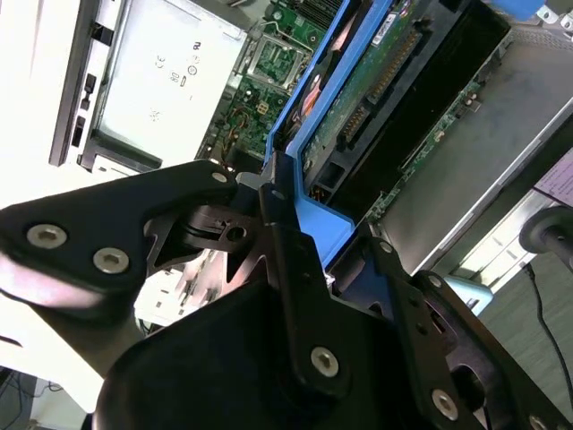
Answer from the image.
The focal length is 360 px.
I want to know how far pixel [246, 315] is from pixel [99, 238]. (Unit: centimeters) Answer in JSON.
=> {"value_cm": 3}
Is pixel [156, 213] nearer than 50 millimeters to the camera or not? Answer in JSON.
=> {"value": false}
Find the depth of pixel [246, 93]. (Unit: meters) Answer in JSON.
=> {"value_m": 0.39}
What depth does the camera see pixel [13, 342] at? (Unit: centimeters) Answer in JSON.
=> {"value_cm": 7}
